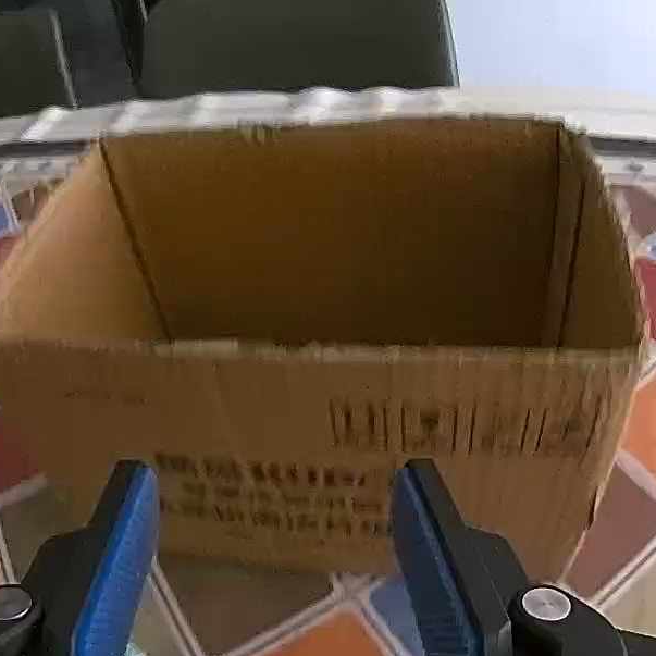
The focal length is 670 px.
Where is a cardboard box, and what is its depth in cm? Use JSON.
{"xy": [255, 314], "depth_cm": 37.6}
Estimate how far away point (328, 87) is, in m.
0.725
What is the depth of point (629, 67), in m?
1.253
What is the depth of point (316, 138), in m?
0.300
